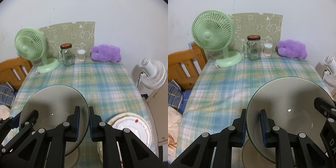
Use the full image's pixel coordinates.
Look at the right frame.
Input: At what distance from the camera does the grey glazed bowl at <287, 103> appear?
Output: 14.2 cm
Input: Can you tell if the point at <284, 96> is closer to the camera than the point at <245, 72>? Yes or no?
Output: yes
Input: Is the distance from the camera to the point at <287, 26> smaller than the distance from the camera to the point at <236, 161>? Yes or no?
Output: no
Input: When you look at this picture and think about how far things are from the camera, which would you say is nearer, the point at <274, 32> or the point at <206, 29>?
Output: the point at <206, 29>
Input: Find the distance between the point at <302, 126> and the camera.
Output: 12.4 cm
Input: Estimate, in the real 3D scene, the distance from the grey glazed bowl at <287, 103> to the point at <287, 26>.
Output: 55.5 cm
